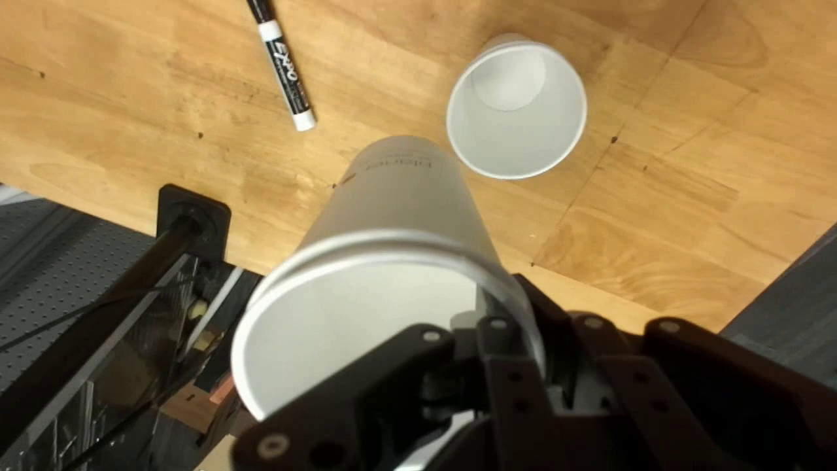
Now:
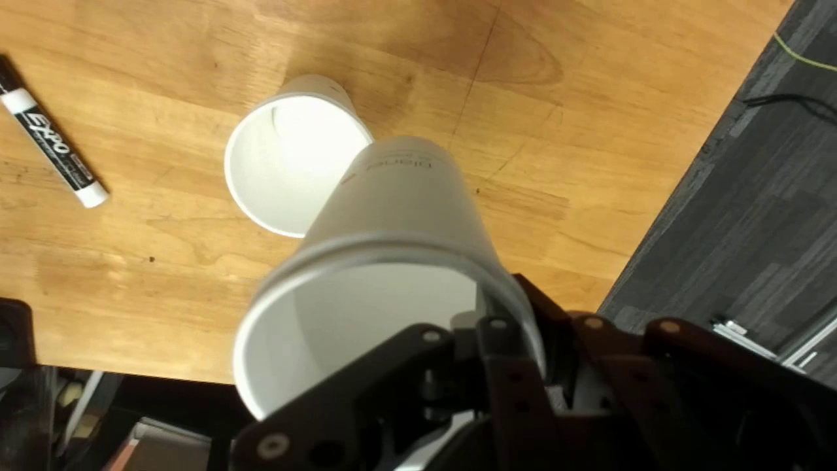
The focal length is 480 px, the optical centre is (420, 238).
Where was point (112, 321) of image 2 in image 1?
[289, 235]
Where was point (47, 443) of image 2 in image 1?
[174, 349]
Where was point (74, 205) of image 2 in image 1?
[285, 128]
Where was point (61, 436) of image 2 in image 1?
[183, 344]
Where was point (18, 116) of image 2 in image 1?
[267, 44]
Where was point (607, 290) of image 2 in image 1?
[757, 292]
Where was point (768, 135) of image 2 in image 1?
out of view
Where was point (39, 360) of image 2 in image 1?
[226, 258]
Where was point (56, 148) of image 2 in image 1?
[288, 75]
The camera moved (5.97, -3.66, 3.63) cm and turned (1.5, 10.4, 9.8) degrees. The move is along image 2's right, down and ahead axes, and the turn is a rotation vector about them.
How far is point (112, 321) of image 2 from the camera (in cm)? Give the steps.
In image 1: (289, 235)
Lens distortion: small
Without the rotation = (289, 235) rotated by (-1.5, -10.4, -9.8) degrees = (192, 280)
Parallax in x = 192 - 112 = 80 px
Pixels from centre = 192 - 420 = -228 px
Depth = (focal length * move right - pixels from centre * move ahead) / parallax = (480 * 5.97 - (-228) * 3.63) / 80 = (2865.6 - (-827.64)) / 80 = 3693.24 / 80 = 46.2 cm
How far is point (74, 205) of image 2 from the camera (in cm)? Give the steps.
In image 1: (285, 128)
Lens distortion: small
Without the rotation = (285, 128) rotated by (-1.5, -10.4, -9.8) degrees = (169, 167)
Parallax in x = 169 - 74 = 95 px
Pixels from centre = 169 - 420 = -251 px
Depth = (focal length * move right - pixels from centre * move ahead) / parallax = (480 * 5.97 - (-251) * 3.63) / 95 = (2865.6 - (-911.13)) / 95 = 3776.73 / 95 = 39.8 cm
